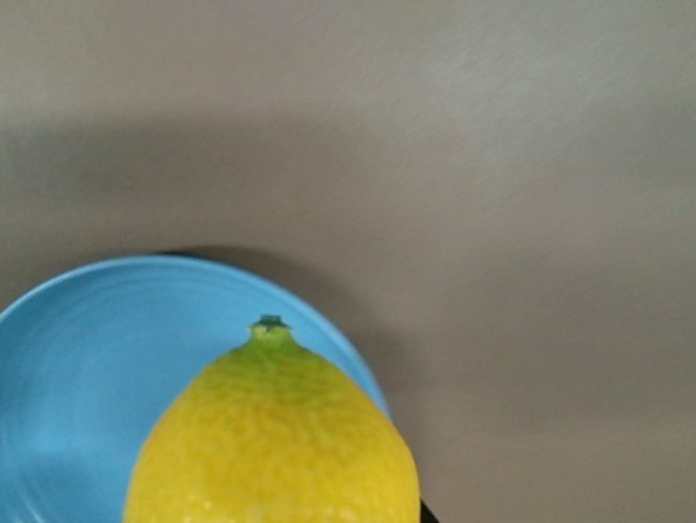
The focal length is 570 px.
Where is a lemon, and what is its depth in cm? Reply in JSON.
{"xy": [270, 504], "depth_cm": 9.7}
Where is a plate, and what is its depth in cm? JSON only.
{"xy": [63, 422], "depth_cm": 26.4}
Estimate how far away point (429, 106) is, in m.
0.236
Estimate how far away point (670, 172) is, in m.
0.244
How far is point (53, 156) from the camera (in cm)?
24.0
